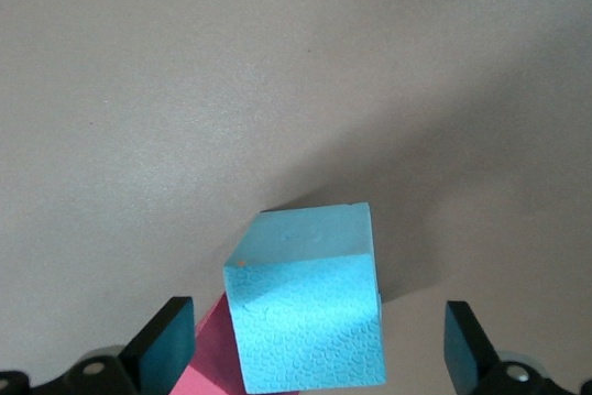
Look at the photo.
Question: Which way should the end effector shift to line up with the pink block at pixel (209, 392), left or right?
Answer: Left

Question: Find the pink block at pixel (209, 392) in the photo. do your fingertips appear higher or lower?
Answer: Higher

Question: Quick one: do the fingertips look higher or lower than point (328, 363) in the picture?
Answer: Higher

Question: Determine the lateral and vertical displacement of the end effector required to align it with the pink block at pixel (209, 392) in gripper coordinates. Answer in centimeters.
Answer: 4.8 cm to the left / 3.8 cm down

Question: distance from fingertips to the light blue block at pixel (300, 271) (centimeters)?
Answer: 2.1 cm

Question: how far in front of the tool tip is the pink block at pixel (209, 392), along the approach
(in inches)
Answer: 0.5 in

